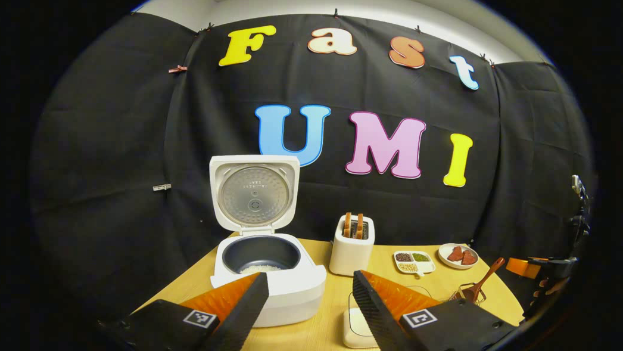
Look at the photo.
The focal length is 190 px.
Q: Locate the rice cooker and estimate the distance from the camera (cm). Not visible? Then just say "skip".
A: (273,279), 28.5 centimetres
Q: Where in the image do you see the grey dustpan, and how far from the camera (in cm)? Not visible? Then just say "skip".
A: skip
